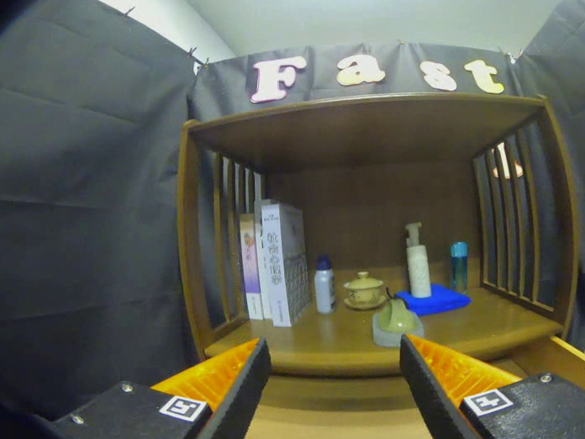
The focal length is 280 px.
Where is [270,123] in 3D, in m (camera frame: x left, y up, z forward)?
(0.035, 0.158, 0.373)

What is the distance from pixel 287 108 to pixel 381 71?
3.255 ft

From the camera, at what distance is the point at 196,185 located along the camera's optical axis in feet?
1.28

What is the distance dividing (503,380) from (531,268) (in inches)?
15.76

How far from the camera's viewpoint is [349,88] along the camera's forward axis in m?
1.04

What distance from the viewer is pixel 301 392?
14.43 inches

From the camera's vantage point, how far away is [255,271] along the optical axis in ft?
1.68

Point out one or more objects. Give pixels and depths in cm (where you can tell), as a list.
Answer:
- blue cap (324, 263): 52.4 cm
- saucer (376, 304): 50.3 cm
- white pump bottle (417, 263): 51.4 cm
- blue bottle (459, 264): 48.3 cm
- wooden drawer (574, 368)
- top shelf (364, 120): 36.3 cm

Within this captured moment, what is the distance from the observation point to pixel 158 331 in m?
0.81

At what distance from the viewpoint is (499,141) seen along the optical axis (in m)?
0.40

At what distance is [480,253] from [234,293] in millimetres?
567

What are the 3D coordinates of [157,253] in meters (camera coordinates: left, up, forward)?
(0.483, -0.134, 0.891)

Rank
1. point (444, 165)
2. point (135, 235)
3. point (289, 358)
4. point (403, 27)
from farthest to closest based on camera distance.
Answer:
point (403, 27) → point (135, 235) → point (444, 165) → point (289, 358)

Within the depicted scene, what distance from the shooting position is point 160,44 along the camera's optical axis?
0.99 m

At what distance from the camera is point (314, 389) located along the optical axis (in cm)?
37.2

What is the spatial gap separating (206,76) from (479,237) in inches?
55.10

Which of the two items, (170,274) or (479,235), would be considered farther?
(170,274)
